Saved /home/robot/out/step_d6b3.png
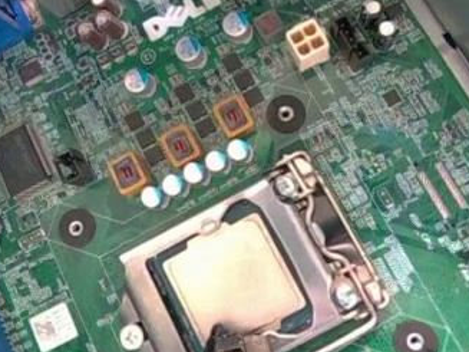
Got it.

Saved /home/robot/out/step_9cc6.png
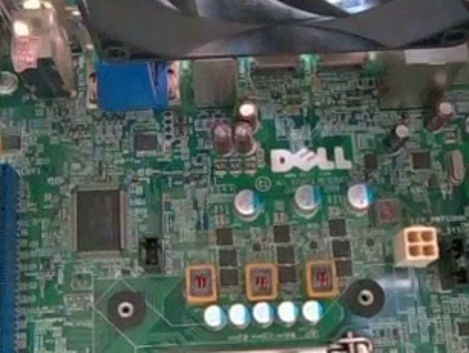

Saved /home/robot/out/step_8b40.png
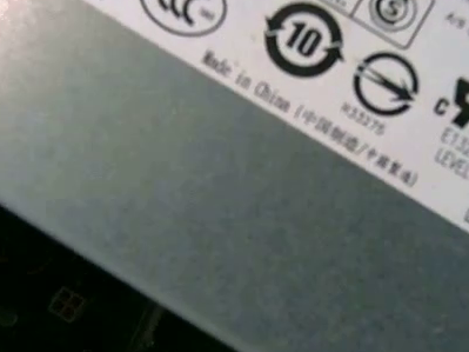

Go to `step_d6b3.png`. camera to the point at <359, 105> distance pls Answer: 6.9 inches
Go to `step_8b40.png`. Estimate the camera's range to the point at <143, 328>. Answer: 6.8 inches
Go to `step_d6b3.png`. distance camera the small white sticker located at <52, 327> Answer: 7.0 inches
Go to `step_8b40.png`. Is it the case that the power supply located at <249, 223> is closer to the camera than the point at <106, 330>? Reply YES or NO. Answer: YES
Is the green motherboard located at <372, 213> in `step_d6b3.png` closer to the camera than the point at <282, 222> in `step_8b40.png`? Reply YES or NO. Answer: NO
